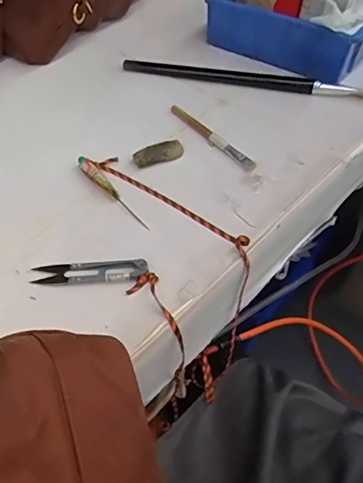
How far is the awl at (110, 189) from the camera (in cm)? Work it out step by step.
Edges: (78, 157), (149, 228)
True size across the view: about 9.9 cm
Size in the image = sqrt((149 - 78)^2 + (228 - 157)^2) = 100 px
Focal length: about 480 px
Depth = focal length * true size / size in the image = 480 * 9.9 / 100 = 47.5 cm
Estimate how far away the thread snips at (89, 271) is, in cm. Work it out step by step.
Edges: (34, 279), (146, 272)
True size across the view: about 9.8 cm
Size in the image = sqrt((146 - 34)^2 + (279 - 272)^2) = 112 px
Depth = focal length * true size / size in the image = 480 * 9.8 / 112 = 42.0 cm
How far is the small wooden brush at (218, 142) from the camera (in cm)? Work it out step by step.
Edges: (171, 107), (254, 169)
True size across the view: about 11.1 cm
Size in the image = sqrt((254 - 171)^2 + (169 - 107)^2) = 104 px
Depth = focal length * true size / size in the image = 480 * 11.1 / 104 = 51.2 cm
